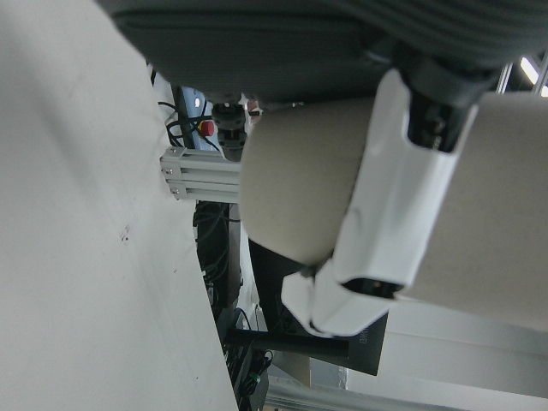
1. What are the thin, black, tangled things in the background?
Cables
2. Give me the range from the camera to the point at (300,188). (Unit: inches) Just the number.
4.0
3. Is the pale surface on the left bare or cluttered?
Mostly bare, with a few small marks
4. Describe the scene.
A white and black mechanical device is seen close up in front of a large beige, rounded surface, with dark ribbed material above it. A plain pale surface fills the left side. Behind are a metal profile, black cables and other dark equipment.
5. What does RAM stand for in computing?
Random access memory
